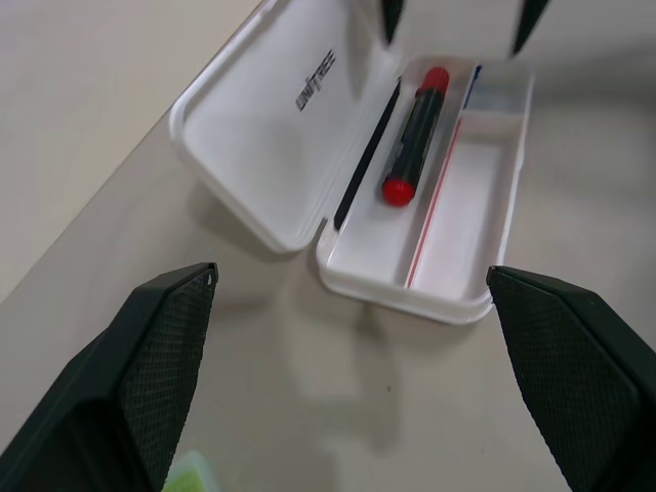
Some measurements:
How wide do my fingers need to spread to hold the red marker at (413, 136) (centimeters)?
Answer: 1.8cm
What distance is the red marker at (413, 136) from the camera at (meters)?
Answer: 0.252m
